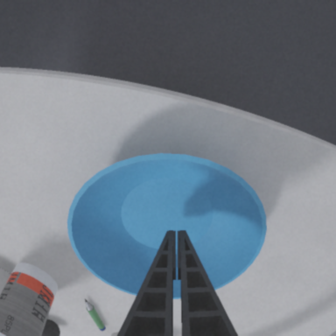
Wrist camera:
What's the distance from my viewpoint to the surface at x=252, y=75?
(A) 43.3cm
(B) 170.2cm
(C) 337.3cm
(D) 85.9cm
-> (D)
What's the z-distance of the ball at x=51, y=329 from the camera?
(A) 24.8cm
(B) 15.5cm
-> (A)
The surface at x=56, y=64 and the pen at x=95, y=316: which of them is farther from the lens?
(A) the surface at x=56, y=64
(B) the pen at x=95, y=316
-> (A)
What's the camera depth reading for the bowl at x=158, y=203?
(A) 1.5cm
(B) 7.1cm
(C) 15.5cm
(D) 3.3cm
-> (C)
Say which is nearer to the lens: the bottle at x=22, y=303 or the surface at x=128, y=52.
(A) the bottle at x=22, y=303
(B) the surface at x=128, y=52
-> (A)
Distance, the pen at x=95, y=316 to the ball at x=51, y=329?
(A) 17.2cm
(B) 11.4cm
(C) 25.7cm
(D) 7.6cm
-> (B)
